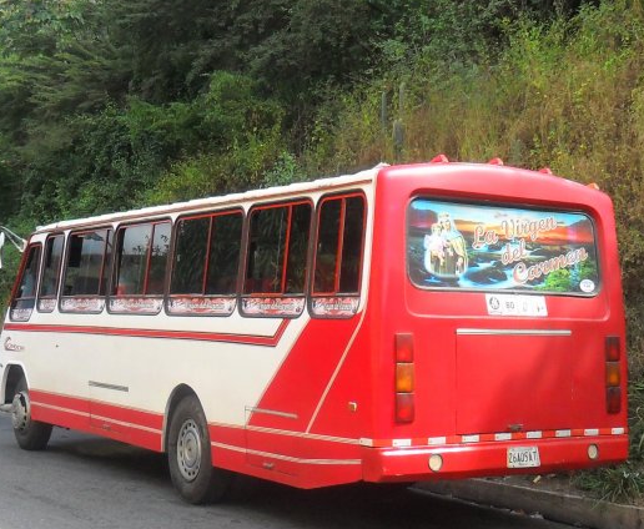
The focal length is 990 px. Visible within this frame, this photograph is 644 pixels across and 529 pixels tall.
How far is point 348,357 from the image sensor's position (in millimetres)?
7159

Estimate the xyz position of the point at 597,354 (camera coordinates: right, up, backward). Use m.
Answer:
(2.19, -0.72, -7.85)

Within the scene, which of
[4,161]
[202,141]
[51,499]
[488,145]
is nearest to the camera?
[51,499]

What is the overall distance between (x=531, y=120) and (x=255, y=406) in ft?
21.6

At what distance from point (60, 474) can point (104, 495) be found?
1.46 metres

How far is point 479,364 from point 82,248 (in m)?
5.98

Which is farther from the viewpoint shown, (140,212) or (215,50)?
(215,50)

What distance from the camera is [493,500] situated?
29.7 feet

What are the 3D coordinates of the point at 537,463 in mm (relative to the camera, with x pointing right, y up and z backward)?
(1612, -1490, -7398)

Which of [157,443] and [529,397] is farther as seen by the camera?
[157,443]

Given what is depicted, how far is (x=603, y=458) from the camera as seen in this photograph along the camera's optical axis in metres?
7.70

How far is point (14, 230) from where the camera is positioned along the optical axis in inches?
1046

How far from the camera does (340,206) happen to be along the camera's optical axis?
7.55 metres

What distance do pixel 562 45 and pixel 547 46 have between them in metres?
0.29

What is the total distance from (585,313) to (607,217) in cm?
89

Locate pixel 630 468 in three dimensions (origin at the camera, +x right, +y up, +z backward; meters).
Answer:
(2.59, -1.71, -8.27)

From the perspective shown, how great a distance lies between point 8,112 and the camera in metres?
30.1

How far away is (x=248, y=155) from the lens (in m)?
18.3

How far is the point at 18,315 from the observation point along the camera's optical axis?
13.3 metres

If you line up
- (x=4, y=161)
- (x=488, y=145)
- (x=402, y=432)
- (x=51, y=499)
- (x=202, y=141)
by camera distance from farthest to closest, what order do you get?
1. (x=4, y=161)
2. (x=202, y=141)
3. (x=488, y=145)
4. (x=51, y=499)
5. (x=402, y=432)

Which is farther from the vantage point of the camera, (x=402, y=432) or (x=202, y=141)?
(x=202, y=141)

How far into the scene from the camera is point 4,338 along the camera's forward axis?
1356cm

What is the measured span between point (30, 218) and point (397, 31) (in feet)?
44.3
